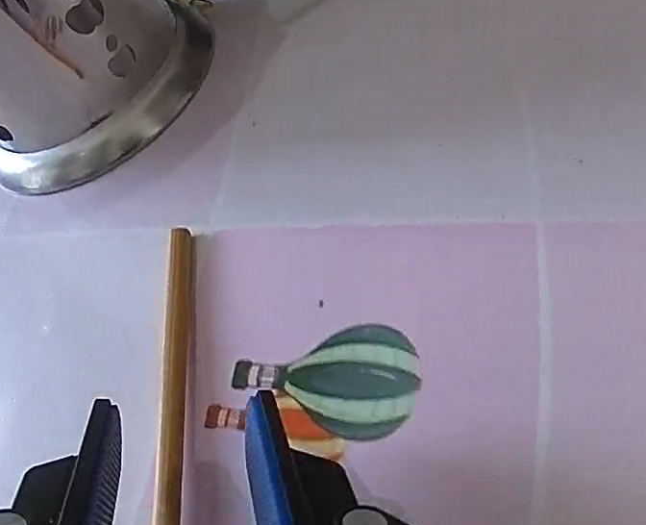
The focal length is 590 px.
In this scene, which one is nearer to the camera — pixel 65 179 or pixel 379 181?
pixel 379 181

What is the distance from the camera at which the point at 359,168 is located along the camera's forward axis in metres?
0.18

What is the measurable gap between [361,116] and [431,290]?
0.07 metres

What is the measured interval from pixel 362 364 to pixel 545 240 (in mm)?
59

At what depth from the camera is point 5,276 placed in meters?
0.20

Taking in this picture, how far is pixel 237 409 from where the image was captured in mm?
149

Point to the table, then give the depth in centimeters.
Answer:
[570, 117], 16.9 centimeters

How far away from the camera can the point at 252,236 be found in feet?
0.58

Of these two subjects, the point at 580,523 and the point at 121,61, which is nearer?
the point at 580,523

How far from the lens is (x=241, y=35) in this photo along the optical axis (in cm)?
23.4

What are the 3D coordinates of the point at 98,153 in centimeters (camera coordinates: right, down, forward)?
(-8.4, -4.2, 21.0)

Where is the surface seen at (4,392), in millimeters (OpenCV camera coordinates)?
(-103, 44, 170)

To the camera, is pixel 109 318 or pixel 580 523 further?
pixel 109 318

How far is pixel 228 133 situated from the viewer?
0.20 meters

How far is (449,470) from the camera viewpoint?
12.8 cm

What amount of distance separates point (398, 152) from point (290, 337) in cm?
6.6

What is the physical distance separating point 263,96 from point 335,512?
0.16 m

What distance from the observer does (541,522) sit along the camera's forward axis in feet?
0.38
